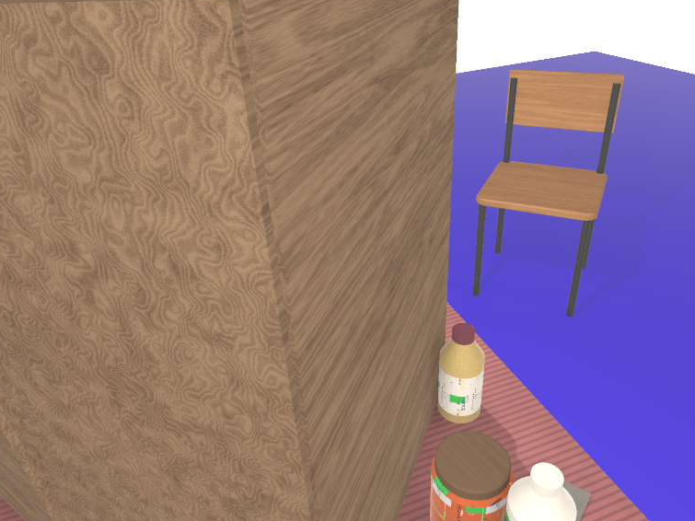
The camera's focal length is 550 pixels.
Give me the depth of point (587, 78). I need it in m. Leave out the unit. 2.10
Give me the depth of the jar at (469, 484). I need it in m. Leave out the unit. 0.56
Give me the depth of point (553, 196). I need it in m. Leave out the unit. 2.10
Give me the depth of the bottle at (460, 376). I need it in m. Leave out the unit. 0.73
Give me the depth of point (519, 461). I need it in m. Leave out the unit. 0.71
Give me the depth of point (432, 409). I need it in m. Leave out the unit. 0.78
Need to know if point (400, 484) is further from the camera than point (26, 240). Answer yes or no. yes
